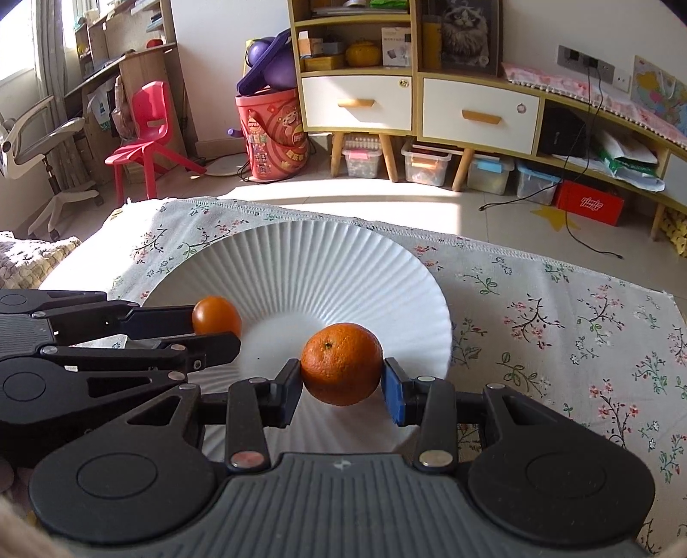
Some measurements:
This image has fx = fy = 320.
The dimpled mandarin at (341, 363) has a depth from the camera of 12 centimetres.
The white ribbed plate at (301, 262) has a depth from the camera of 25 centimetres.
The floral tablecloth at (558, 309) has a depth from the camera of 23 centimetres.
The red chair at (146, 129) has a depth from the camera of 112 centimetres.
